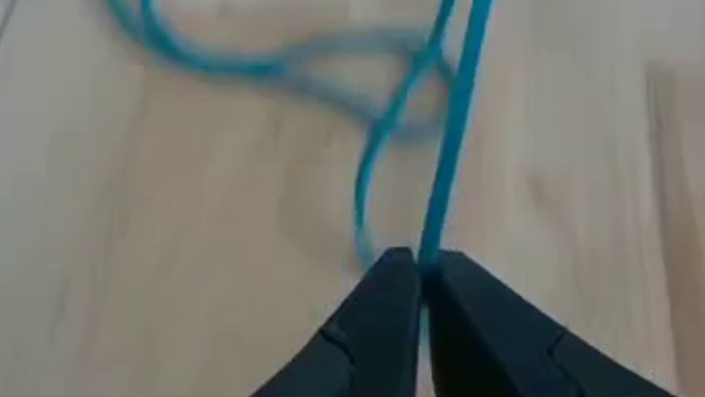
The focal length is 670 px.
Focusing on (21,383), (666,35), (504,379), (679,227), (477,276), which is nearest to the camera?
(504,379)

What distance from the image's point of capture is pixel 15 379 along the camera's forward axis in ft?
0.42

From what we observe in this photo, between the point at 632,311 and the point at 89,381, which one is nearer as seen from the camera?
the point at 89,381

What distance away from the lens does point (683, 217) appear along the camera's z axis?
0.573 feet

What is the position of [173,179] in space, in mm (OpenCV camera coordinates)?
(-39, -4, 148)

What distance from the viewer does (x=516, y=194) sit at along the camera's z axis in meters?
0.17

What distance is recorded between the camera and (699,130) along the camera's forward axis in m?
0.19

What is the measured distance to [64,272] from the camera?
13.6 cm

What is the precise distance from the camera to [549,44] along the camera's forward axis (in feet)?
0.61

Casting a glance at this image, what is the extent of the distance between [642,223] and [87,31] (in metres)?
0.14

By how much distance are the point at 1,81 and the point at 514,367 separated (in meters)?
0.13

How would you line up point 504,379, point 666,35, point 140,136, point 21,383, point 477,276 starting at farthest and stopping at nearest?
1. point 666,35
2. point 140,136
3. point 21,383
4. point 477,276
5. point 504,379

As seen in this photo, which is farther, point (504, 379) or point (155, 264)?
point (155, 264)

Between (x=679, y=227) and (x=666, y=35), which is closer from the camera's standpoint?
(x=679, y=227)

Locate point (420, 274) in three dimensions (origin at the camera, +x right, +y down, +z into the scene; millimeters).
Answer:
(10, 11, 96)

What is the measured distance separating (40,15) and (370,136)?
0.08 metres

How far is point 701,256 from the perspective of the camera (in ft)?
0.56

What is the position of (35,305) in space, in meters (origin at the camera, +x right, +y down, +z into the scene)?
(-0.061, 0.021, 0.133)

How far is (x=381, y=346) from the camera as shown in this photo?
73 millimetres

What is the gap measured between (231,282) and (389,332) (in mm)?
73

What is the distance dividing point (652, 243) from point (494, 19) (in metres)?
0.07

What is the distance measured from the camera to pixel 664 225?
173mm

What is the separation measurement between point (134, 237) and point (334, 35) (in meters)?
0.07
